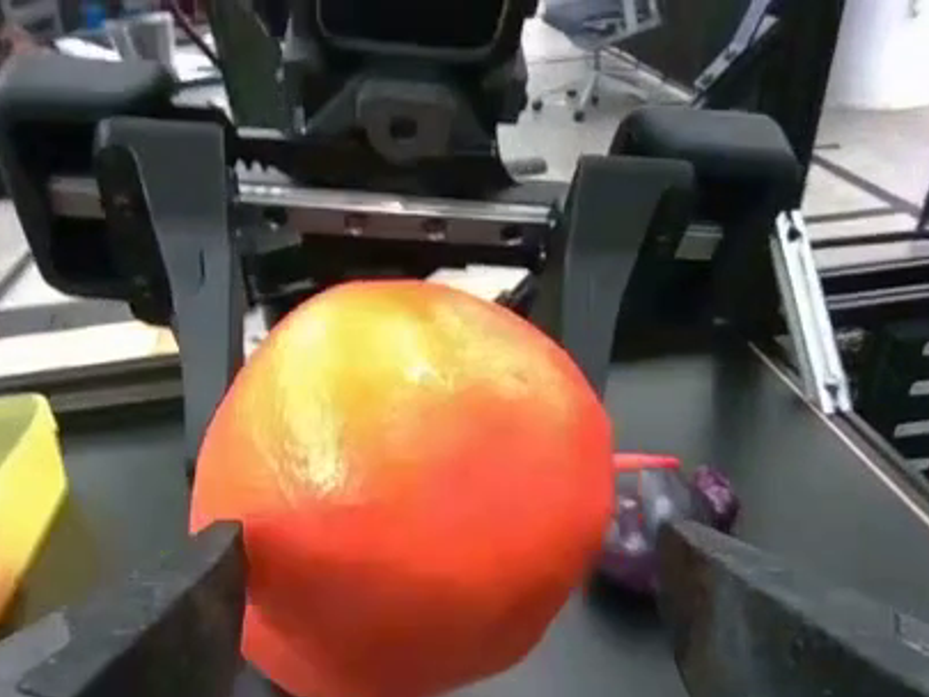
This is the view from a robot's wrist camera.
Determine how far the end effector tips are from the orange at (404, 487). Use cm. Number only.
1.4
